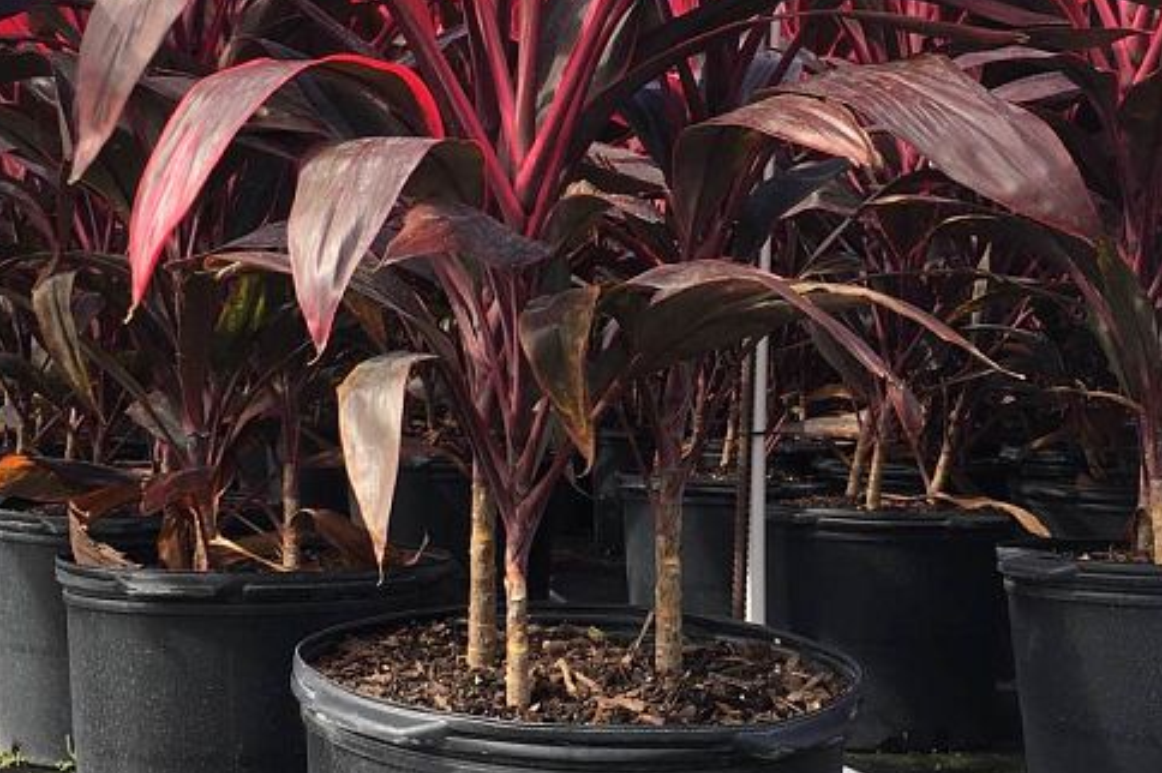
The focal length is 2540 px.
Give me the range from the camera to the pot rim at (x=562, y=740).
(A) 2.8 feet (B) 4.9 feet
B
How much distance separates the camera from pixel (x=126, y=757)?
(A) 3.7 feet (B) 6.9 feet
B
camera to pixel (x=253, y=632) distance pls
(A) 6.8 feet (B) 3.8 feet (C) 12.2 feet (D) 21.8 feet
A
